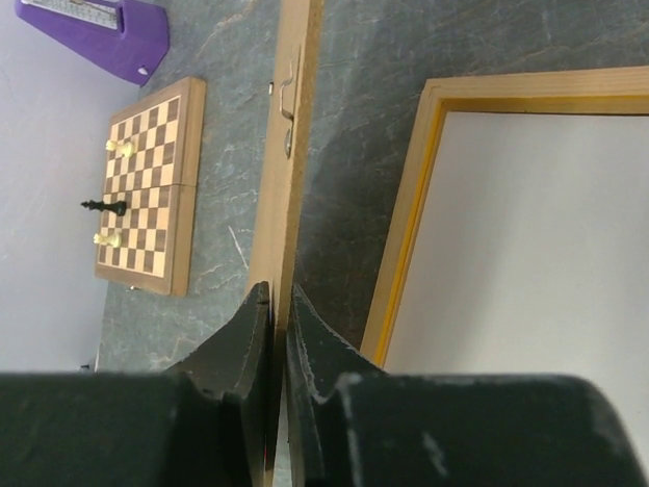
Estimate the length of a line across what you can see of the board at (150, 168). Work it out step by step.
Actual size: about 28.3 cm
Edge pixels: (140, 288), (157, 92)
Size in the image = sqrt((157 - 140)^2 + (288 - 92)^2) = 197 px
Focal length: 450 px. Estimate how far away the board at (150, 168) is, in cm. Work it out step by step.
Distance = focal length * actual size / size in the image = 450 * 28.3 / 197 = 64.6 cm
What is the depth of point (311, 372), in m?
0.076
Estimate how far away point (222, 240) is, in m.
0.534
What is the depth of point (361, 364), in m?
0.081
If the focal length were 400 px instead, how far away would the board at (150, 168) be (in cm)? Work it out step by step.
Distance = focal length * actual size / size in the image = 400 * 28.3 / 197 = 57.5 cm
